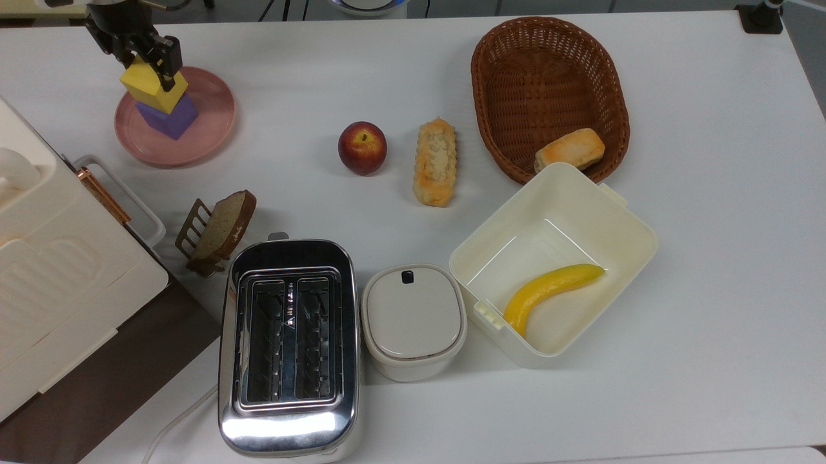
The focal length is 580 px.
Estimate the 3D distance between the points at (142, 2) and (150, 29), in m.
0.04
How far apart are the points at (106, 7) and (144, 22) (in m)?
0.05
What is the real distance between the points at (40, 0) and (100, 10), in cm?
6.4
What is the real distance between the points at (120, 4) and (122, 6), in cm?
0.4
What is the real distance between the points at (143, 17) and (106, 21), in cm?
4.6
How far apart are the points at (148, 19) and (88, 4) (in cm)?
7.3
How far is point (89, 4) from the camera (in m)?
0.73
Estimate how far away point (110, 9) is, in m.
0.73
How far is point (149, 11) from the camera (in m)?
0.78
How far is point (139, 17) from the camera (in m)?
0.76
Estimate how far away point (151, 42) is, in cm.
79.7
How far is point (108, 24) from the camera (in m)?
0.75
